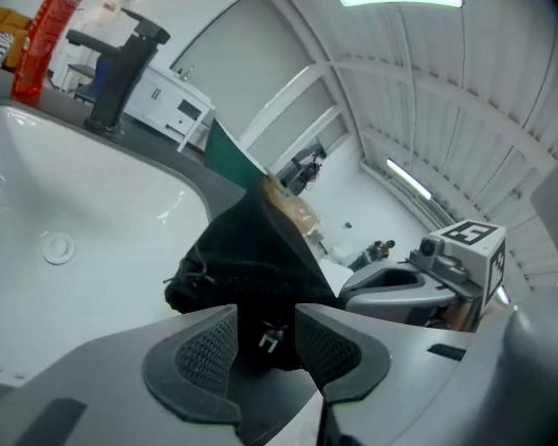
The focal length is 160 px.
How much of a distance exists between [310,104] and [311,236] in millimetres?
3190

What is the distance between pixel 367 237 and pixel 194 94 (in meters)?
4.783

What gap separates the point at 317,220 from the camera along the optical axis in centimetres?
285.0

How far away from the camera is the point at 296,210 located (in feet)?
8.488

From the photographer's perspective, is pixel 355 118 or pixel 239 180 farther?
pixel 355 118

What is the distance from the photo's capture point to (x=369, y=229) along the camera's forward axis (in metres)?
4.213

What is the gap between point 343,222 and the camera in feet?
15.453

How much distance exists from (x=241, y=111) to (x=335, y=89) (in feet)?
6.427

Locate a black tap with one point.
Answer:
(122,58)

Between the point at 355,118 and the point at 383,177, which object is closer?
the point at 355,118

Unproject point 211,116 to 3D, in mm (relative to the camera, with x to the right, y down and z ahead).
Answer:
(-1076, -1777, 2245)

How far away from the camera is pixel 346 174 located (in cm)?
470.6

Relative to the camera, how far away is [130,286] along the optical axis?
0.390 feet

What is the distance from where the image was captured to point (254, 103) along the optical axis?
2394mm

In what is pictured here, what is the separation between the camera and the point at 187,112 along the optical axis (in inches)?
62.62

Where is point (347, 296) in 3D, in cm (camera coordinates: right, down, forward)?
(5.8, 6.1, 12.4)

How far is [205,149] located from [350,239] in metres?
4.208

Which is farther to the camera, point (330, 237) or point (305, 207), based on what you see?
point (330, 237)
